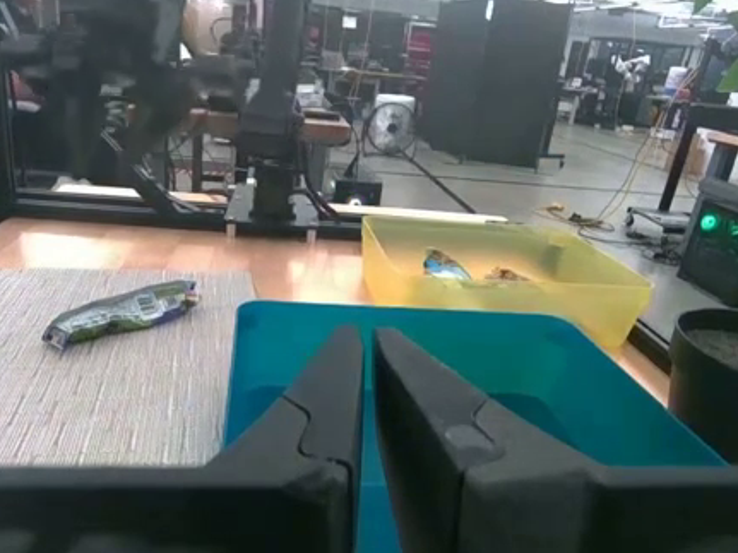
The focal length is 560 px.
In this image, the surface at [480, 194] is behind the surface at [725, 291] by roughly 0.9 metres.
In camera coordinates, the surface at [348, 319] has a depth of 0.4 metres.
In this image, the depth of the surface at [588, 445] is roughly 0.4 metres.
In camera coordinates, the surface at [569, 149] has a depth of 4.7 metres.
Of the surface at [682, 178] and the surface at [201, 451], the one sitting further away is the surface at [682, 178].
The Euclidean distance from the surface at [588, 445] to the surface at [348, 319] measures 0.2 metres.
